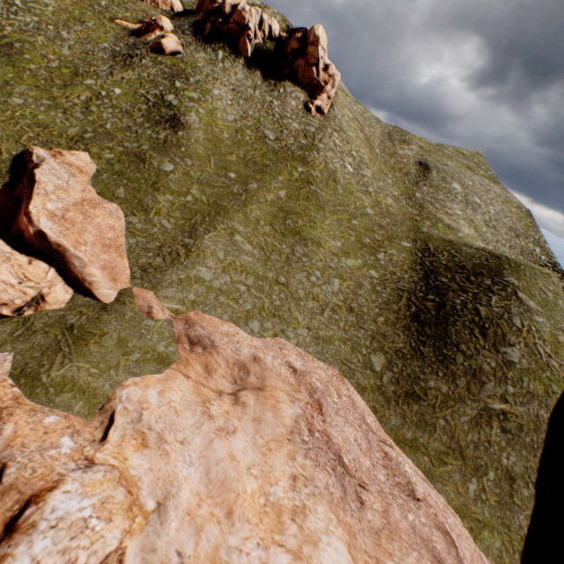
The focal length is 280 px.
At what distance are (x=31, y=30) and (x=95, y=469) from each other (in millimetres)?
52331

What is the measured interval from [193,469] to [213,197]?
22674 millimetres

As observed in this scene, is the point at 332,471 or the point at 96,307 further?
the point at 96,307

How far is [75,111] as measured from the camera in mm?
30469

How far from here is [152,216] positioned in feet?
80.9

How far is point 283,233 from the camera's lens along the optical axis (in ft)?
90.5

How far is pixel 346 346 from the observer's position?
74.7 feet

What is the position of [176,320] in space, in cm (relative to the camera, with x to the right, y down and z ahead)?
(-715, 260, 1914)

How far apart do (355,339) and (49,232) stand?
2375cm

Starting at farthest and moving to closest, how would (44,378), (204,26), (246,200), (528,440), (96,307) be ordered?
1. (204,26)
2. (246,200)
3. (528,440)
4. (96,307)
5. (44,378)

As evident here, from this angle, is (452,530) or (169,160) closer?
(452,530)

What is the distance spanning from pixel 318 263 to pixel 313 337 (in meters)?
7.51

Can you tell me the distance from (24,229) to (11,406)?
12.3 meters

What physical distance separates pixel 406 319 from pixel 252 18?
156 ft

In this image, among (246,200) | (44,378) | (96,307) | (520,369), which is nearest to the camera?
(44,378)

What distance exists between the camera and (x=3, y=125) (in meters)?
26.5

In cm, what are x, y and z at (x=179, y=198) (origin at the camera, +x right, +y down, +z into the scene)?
(-977, -792, 2683)

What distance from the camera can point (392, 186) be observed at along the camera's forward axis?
44844 millimetres

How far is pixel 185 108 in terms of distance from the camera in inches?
1324

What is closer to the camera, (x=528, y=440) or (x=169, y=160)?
(x=528, y=440)

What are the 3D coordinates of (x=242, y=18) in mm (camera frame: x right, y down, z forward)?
(-5606, -37730, 40312)

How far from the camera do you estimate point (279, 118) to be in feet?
131

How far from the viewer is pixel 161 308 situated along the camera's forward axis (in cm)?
1920
